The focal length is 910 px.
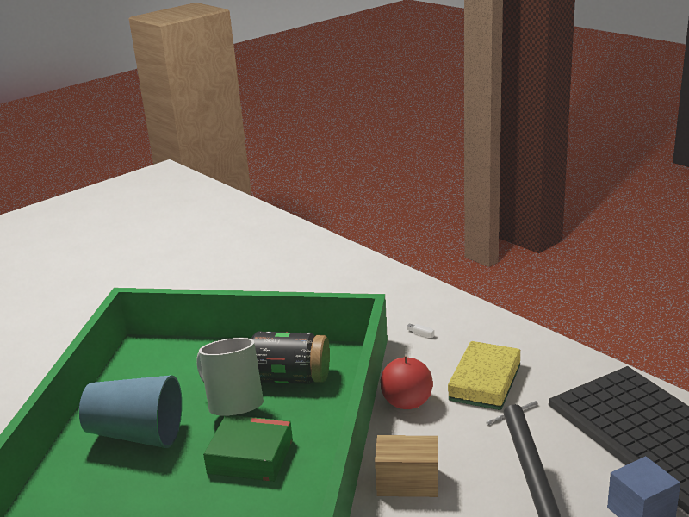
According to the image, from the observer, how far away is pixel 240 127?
2314 millimetres

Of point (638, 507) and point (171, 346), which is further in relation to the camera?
point (171, 346)

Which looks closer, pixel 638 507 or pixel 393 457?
pixel 638 507

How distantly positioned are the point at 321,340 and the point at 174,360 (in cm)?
23.3

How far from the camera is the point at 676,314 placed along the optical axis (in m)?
2.747

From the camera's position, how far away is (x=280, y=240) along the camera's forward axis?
1.605m

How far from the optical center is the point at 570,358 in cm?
122.6

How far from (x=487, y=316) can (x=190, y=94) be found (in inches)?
44.68

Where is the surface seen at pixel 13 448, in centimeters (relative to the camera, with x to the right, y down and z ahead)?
(-37.7, 21.6, 103.7)

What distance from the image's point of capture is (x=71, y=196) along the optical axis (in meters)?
1.847

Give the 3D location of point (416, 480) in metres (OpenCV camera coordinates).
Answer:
(0.079, 0.243, 0.997)

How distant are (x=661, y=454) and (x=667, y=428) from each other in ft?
0.161

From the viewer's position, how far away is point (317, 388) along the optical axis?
1197 millimetres

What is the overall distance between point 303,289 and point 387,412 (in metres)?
0.352

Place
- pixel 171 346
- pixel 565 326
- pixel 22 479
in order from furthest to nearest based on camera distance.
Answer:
1. pixel 565 326
2. pixel 171 346
3. pixel 22 479

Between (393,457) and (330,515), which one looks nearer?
(330,515)

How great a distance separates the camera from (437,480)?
0.994m

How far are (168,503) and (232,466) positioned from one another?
8.2cm

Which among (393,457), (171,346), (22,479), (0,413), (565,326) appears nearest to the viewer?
(393,457)

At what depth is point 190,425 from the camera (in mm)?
1143

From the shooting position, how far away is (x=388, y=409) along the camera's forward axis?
115.1 cm

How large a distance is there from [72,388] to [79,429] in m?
0.059

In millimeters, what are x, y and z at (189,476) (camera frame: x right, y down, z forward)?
(-181, 253, 1058)
